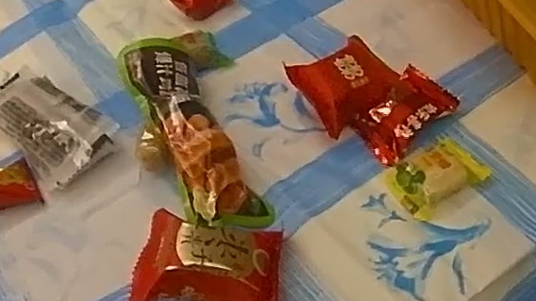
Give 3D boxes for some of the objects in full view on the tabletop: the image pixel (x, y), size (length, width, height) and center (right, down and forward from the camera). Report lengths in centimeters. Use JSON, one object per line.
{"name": "red snack packet", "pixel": [390, 127], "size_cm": [5.3, 3.1, 1.8], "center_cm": [6.9, -1.7, 35.5]}
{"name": "red snack packet", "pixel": [342, 86], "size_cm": [5.2, 3.7, 3.1], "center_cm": [4.0, -3.1, 36.1]}

